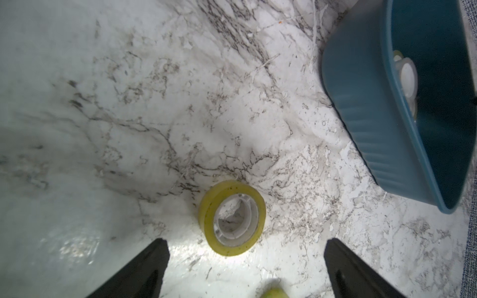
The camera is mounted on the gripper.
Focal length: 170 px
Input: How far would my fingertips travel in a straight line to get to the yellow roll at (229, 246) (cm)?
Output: approx. 2.5 cm
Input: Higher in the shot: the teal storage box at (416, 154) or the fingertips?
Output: the teal storage box at (416, 154)
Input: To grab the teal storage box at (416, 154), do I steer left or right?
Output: right
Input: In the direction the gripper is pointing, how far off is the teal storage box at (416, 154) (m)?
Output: approx. 0.066 m
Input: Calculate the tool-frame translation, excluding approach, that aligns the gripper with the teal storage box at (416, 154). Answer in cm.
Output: 15.0 cm to the right and 2.1 cm up
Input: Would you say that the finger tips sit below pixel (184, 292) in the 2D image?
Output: no
